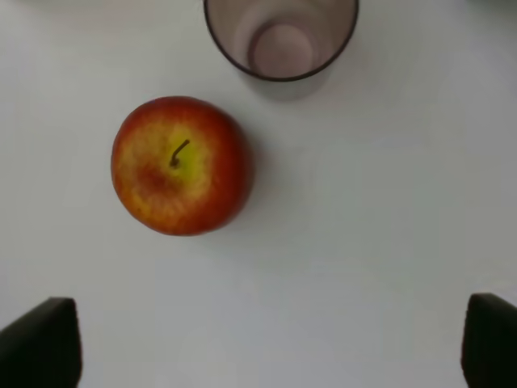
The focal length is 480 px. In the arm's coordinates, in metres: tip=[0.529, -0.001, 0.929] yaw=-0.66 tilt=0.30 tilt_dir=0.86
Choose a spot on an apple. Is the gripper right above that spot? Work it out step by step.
Apple: at (182, 161)
Where the gripper would land: (260, 215)
Offset right in the image ≈ -0.042 m
Offset up in the image ≈ 0.037 m
Image right, in the arm's axes = (cos(yaw), sin(yaw)) = (cos(-0.66), sin(-0.66)) = (0.790, -0.613)
Image up, in the arm's axes = (-sin(yaw), cos(yaw)) = (0.613, 0.790)
Move = offset right × image right + offset up × image up = -0.042 × (0.790, -0.613) + 0.037 × (0.613, 0.790) = (-0.010, 0.055) m
Goal = tip + move = (0.529, -0.001) + (-0.010, 0.055) = (0.519, 0.054) m
Distance to move = √((-0.010)² + 0.055²) = 0.056 m
Lined up (within 0.02 m)? 0.056 ≥ 0.02, so no
